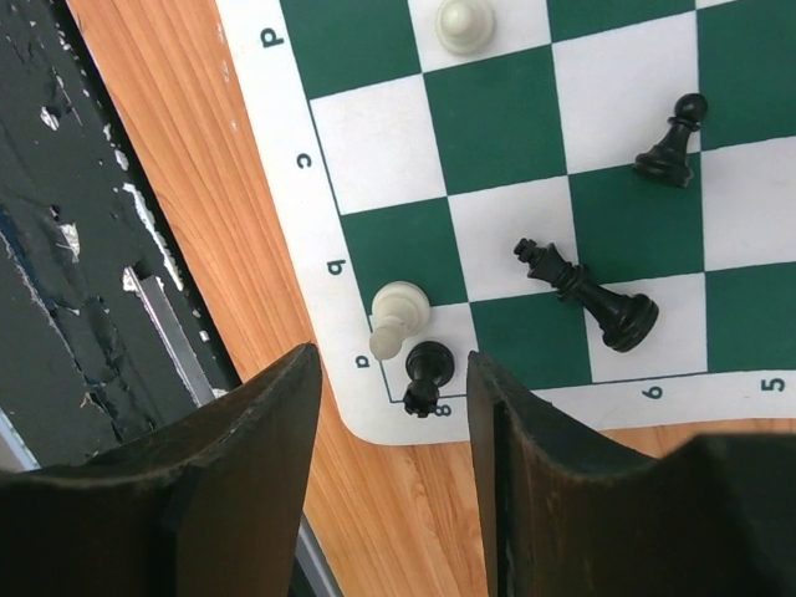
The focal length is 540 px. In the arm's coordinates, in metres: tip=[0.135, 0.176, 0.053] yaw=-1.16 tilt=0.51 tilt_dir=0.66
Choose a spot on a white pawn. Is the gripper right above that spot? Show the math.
White pawn: pixel (401, 310)
Where the gripper would land: (403, 329)
Error right in the picture ≈ -0.003 m
Error up in the picture ≈ 0.001 m
Picture right, in the arm's axes = (cos(yaw), sin(yaw)) = (cos(-1.16), sin(-1.16)) = (0.399, -0.917)
Picture up, in the arm's axes = (-sin(yaw), cos(yaw)) = (0.917, 0.399)
Move = error right · picture right + error up · picture up = -0.003 · (0.399, -0.917) + 0.001 · (0.917, 0.399) = (0.000, 0.003) m
Goal = tip + move = (0.135, 0.176) + (0.000, 0.003) = (0.135, 0.179) m
Length of the move = √(0.000² + 0.003²) = 0.003 m
Lined up (within 0.02 m)? 0.003 < 0.02, so yes
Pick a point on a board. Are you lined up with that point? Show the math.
Board: pixel (442, 154)
Where the gripper would land: (403, 329)
Error right in the picture ≈ 0.010 m
Error up in the picture ≈ 0.050 m
Picture right, in the arm's axes = (cos(yaw), sin(yaw)) = (cos(-1.16), sin(-1.16)) = (0.399, -0.917)
Picture up, in the arm's axes = (-sin(yaw), cos(yaw)) = (0.917, 0.399)
Move = error right · picture right + error up · picture up = 0.010 · (0.399, -0.917) + 0.050 · (0.917, 0.399) = (0.050, 0.011) m
Goal = tip + move = (0.135, 0.176) + (0.050, 0.011) = (0.185, 0.187) m
Length of the move = √(0.050² + 0.011²) = 0.051 m
Lined up (within 0.02 m)? 0.051 ≥ 0.02, so no
